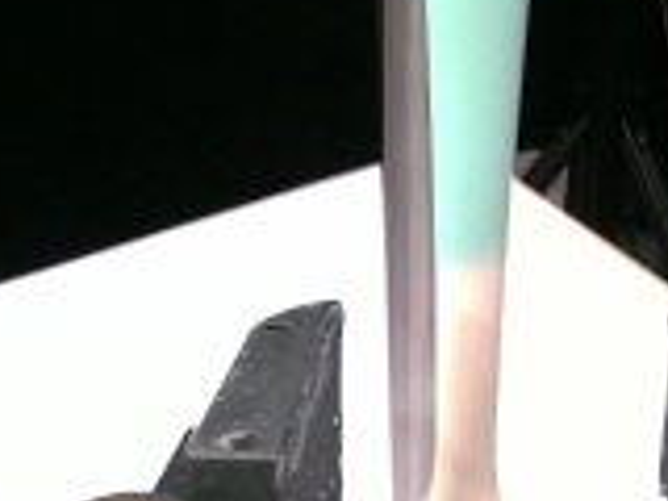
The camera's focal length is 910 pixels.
### What's the z-distance of pixel x=290, y=269 from the camera in cm?
60.9 cm.

### distance from pixel x=139, y=148 to pixel x=298, y=127 in cm?
21.4 cm.

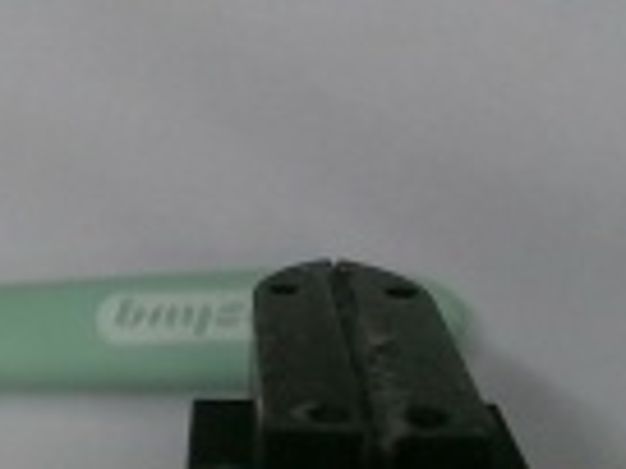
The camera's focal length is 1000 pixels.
### What's the z-distance of pixel x=370, y=388 from the camera in cm?
8.1 cm.

### distance from pixel x=453, y=98 to pixel x=333, y=126 in cm?
1.8 cm.

